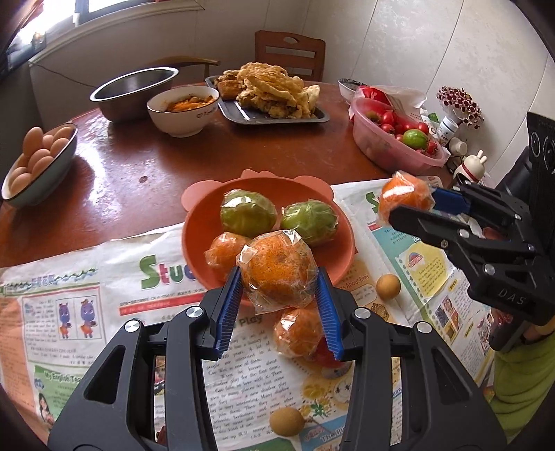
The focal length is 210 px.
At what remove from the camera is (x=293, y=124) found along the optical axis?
366 millimetres

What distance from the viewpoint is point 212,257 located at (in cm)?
15.0

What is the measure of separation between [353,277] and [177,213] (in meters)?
0.194

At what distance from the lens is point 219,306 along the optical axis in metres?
0.083

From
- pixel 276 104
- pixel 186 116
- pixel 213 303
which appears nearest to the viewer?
pixel 213 303

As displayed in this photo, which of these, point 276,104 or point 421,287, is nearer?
point 421,287

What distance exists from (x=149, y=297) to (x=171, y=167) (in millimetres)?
171

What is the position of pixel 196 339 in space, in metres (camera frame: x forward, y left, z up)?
(0.066, 0.029, -0.043)

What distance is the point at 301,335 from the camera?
13.1 centimetres

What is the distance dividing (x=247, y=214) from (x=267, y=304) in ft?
0.297

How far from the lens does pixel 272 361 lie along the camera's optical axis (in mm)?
143

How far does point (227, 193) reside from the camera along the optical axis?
194 millimetres

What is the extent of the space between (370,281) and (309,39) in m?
1.196

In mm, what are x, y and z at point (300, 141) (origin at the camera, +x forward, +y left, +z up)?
(332, -38, 132)

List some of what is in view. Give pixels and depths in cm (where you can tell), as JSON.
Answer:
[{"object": "wrapped orange", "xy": [225, 251], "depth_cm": 14.9}, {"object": "newspaper", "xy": [69, 295]}, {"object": "orange plate", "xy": [201, 222], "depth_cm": 18.6}]

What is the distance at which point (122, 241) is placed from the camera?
16.9 cm

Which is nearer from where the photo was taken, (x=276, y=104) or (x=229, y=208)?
(x=229, y=208)

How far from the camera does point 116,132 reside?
282 millimetres
